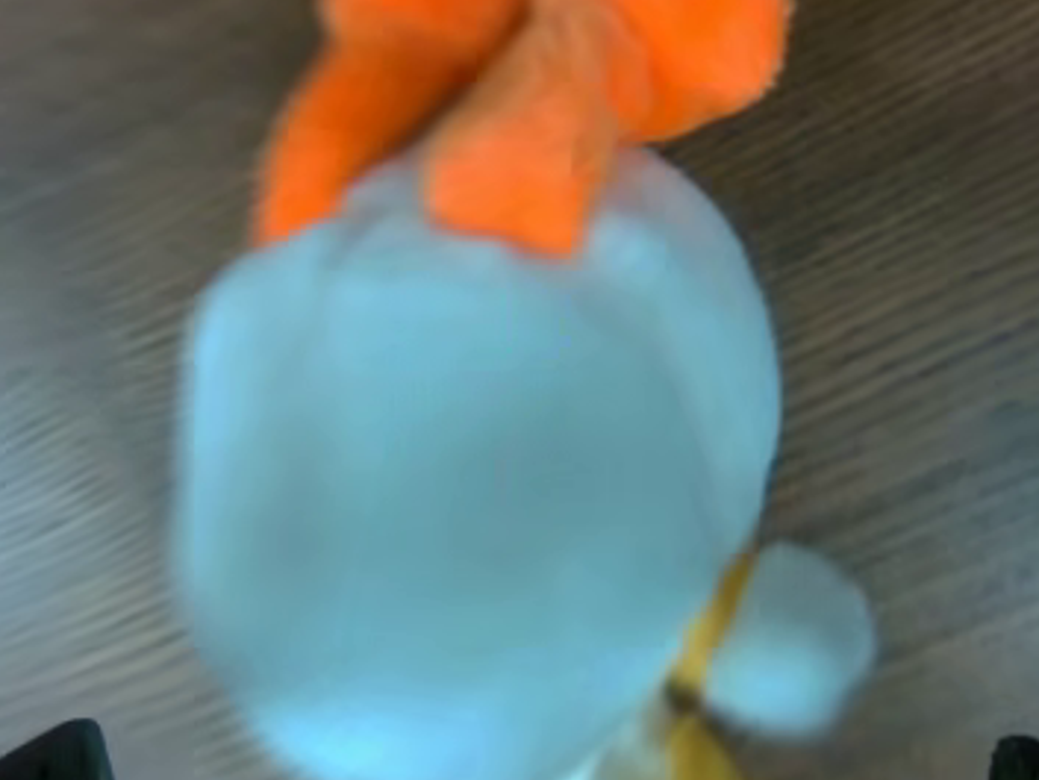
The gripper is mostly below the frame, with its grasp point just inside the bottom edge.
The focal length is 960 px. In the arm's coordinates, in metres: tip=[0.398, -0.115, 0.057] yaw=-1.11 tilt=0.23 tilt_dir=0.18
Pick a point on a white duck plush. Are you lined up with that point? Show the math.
White duck plush: at (490, 598)
Spot straight below the gripper: (556, 726)
Offset right in the image ≈ -0.006 m
Offset up in the image ≈ 0.014 m
Image right, in the arm's axes = (cos(yaw), sin(yaw)) = (cos(-1.11), sin(-1.11)) = (0.445, -0.896)
Image up, in the arm's axes = (-sin(yaw), cos(yaw)) = (0.896, 0.445)
Move = offset right · image right + offset up · image up = -0.006 · (0.445, -0.896) + 0.014 · (0.896, 0.445) = (0.010, 0.012) m
Target = tip + move = (0.398, -0.115) + (0.010, 0.012) = (0.408, -0.103) m
Length of the move = √(0.010² + 0.012²) = 0.016 m
Lined up (within 0.02 m)? 0.016 < 0.02, so yes
